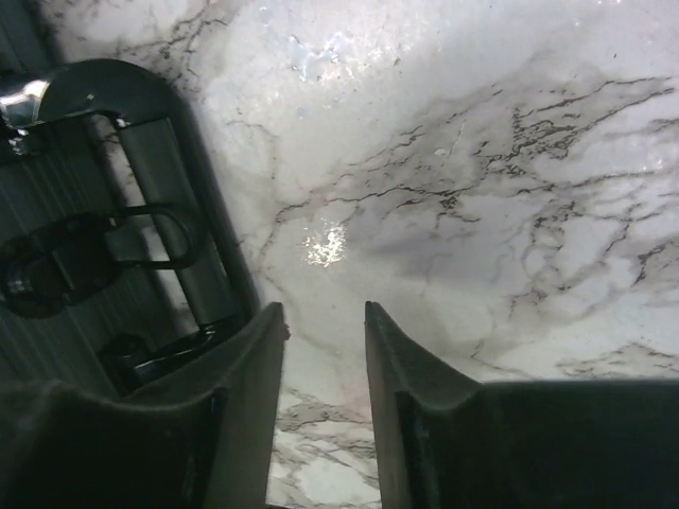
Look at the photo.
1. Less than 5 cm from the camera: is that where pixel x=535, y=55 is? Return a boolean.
False
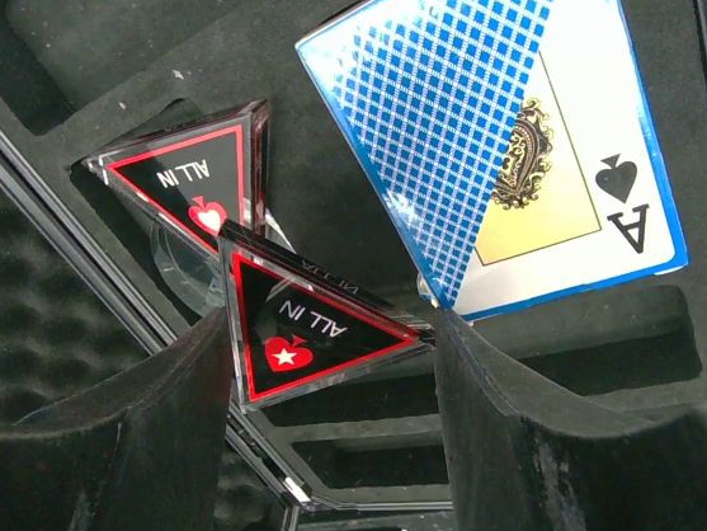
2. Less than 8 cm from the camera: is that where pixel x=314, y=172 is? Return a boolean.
False
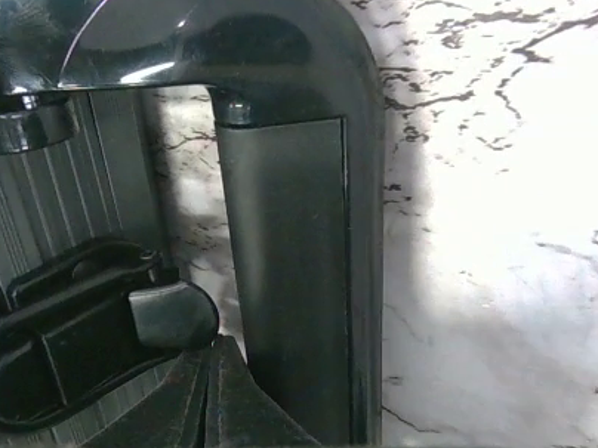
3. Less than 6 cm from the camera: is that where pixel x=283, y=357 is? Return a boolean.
False
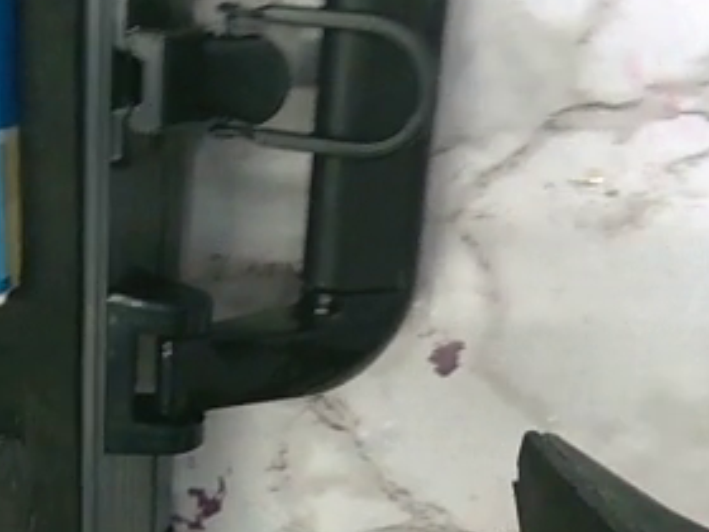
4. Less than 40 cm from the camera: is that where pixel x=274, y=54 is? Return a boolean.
True
